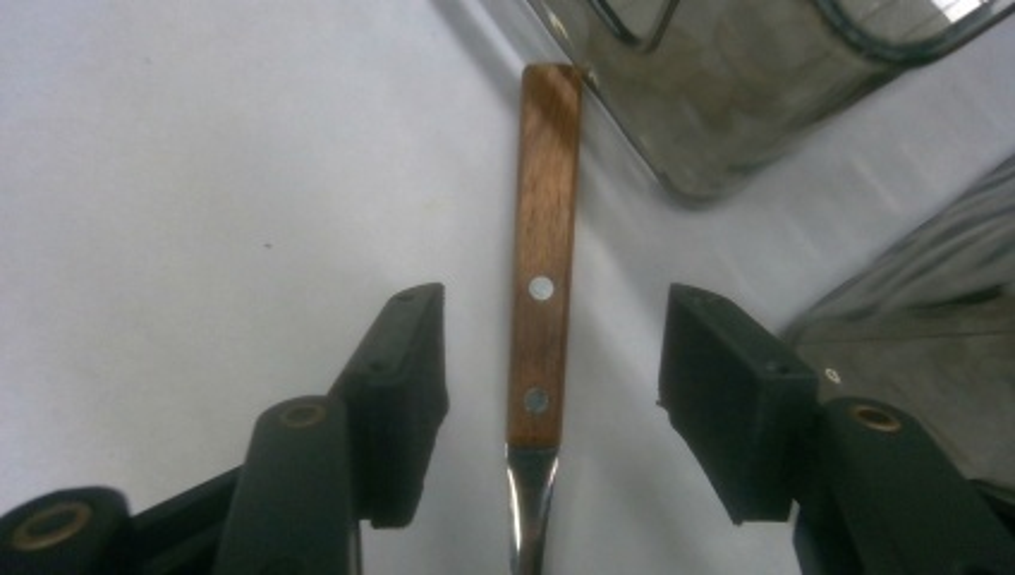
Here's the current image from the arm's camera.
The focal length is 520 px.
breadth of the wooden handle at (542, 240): 1.4 cm
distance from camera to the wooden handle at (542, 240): 13.4 cm
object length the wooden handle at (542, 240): 9.9 cm
